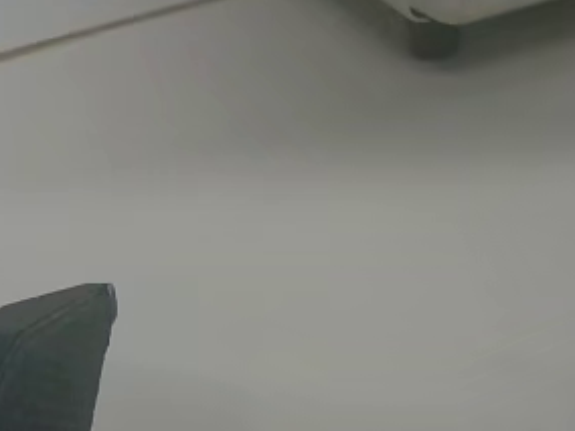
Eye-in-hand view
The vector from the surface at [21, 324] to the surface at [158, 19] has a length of 10.2 inches.
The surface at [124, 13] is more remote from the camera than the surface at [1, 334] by 9.6 inches.
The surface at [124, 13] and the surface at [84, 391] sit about 10.0 inches from each other.
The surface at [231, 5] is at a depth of 12.9 inches.
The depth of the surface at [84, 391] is 3.6 inches.
